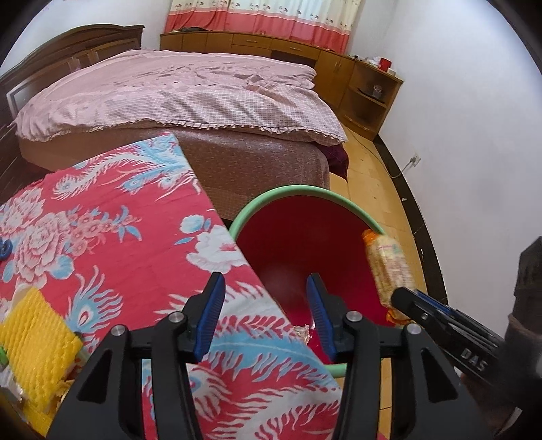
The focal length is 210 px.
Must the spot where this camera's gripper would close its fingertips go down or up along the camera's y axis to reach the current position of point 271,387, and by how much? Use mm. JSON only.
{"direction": "down", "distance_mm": 85}

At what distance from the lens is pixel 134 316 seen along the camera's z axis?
129 millimetres

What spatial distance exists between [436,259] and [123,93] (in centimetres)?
170.2

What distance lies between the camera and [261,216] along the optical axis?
270 millimetres

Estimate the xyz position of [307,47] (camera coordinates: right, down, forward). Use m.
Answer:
(0.486, -2.224, 1.887)

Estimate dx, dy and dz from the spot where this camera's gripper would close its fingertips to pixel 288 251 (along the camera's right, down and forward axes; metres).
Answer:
(0.036, 0.015, 0.243)

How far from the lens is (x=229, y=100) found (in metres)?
0.53

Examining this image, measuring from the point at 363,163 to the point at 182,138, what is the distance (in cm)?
148.7

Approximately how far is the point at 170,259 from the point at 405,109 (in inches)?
81.26

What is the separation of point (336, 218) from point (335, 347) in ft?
0.86

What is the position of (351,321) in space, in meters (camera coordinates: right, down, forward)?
(0.033, 0.039, 0.072)

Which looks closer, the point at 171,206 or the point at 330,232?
the point at 171,206

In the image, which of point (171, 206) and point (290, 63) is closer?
point (171, 206)

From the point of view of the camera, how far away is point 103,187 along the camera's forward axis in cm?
20.4

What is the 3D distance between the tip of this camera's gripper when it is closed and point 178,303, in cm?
7.9

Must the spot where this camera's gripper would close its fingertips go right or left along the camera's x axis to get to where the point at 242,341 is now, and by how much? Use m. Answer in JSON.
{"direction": "left", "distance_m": 0.019}

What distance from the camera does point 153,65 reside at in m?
1.01

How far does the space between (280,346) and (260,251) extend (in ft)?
0.67

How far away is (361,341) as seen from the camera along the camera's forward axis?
61 mm

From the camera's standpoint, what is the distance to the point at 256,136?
0.53m

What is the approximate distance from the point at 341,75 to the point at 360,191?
67.11 inches

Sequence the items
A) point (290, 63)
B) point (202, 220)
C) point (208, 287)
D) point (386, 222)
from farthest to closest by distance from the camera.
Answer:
point (290, 63) → point (386, 222) → point (202, 220) → point (208, 287)

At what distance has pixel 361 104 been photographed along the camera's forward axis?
1.93m

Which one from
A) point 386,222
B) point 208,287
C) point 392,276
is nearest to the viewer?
point 208,287

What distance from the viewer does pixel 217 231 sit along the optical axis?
19.9cm

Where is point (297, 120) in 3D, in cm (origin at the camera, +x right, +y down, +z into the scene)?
(7.8, -27.8, 50.7)

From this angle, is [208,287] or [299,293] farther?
[299,293]
